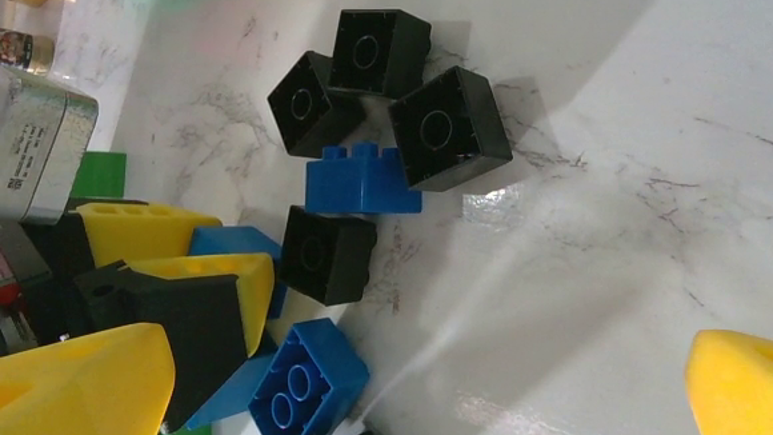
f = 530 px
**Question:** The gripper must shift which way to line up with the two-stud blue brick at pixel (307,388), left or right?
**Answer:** left

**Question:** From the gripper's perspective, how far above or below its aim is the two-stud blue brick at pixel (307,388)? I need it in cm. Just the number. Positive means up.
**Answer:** -9.9

